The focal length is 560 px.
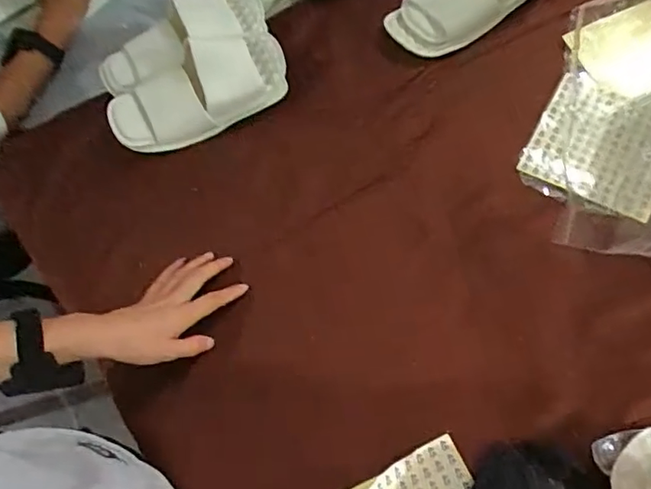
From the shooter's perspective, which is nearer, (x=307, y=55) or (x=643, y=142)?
(x=643, y=142)

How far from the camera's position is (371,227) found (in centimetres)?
73.0

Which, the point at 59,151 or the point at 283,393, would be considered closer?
the point at 283,393

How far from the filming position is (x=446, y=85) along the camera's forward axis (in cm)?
76.0

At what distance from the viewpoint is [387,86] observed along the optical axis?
2.519 feet

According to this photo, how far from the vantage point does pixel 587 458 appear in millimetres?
522

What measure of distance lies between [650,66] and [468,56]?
0.229 m

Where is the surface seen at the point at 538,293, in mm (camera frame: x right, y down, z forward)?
(242, 55, 636)

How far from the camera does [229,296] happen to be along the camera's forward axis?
61.6cm

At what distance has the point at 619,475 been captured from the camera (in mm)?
519

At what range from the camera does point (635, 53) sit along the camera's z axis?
0.724 m

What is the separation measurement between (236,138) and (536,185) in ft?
1.229

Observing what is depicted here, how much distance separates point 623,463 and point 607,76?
0.470 m

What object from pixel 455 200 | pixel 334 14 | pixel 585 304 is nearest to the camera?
pixel 585 304

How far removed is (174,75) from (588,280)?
1.780ft

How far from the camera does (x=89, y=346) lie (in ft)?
1.703

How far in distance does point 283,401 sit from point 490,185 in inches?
14.17

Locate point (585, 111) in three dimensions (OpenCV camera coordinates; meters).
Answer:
(0.328, -0.168, 0.706)

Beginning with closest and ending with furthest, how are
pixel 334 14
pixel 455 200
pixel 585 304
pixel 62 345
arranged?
pixel 62 345 < pixel 585 304 < pixel 455 200 < pixel 334 14

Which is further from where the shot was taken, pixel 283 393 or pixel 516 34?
pixel 516 34

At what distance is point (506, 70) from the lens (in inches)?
29.94

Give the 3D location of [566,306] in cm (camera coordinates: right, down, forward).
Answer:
(27.0, 6.9, 62.7)

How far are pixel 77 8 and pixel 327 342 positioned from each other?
735 mm
